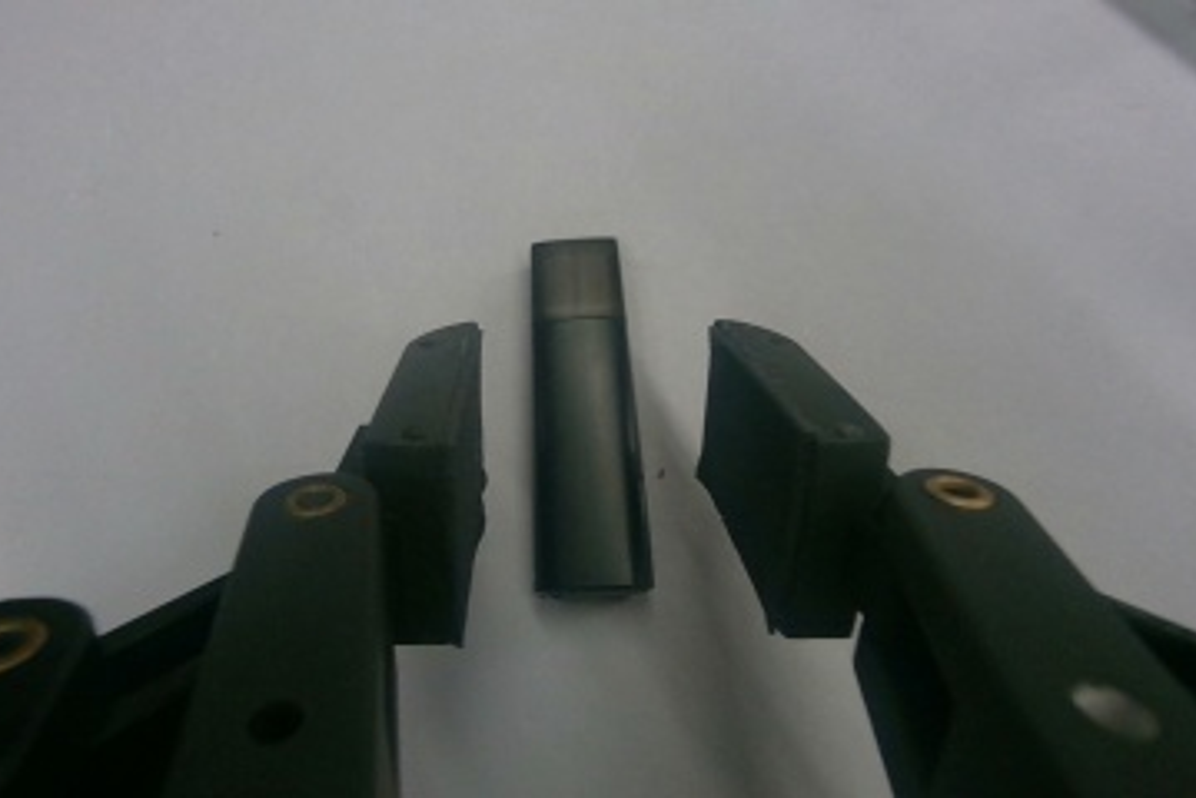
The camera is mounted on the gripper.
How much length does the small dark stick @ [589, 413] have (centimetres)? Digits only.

6.0

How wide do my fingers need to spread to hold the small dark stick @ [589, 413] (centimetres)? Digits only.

1.6

